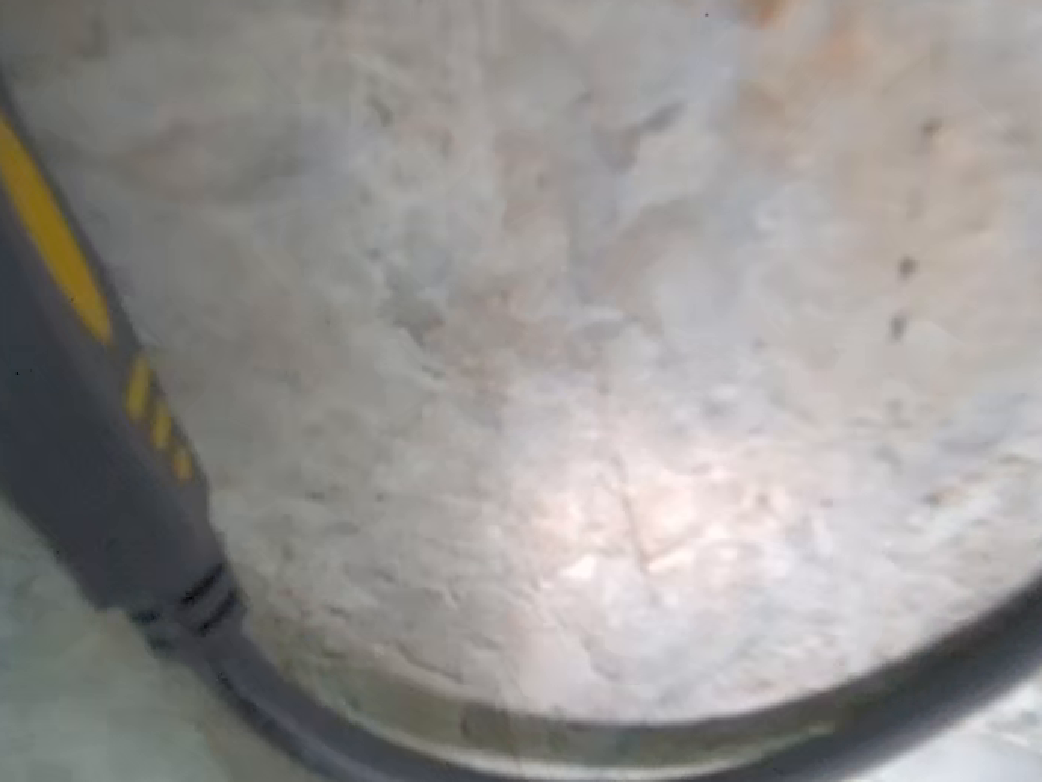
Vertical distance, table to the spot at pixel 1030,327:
0.0 inches
